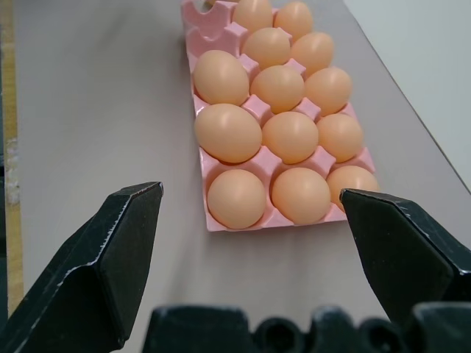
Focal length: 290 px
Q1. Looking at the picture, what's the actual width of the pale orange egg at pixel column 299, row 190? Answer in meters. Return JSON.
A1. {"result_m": 0.040}

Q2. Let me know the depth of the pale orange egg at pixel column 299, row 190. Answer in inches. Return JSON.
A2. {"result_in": 7.6}

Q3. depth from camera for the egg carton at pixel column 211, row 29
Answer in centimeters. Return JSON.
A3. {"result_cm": 29.0}

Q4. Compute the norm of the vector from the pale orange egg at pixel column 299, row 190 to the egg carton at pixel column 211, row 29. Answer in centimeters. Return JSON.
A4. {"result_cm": 19.5}

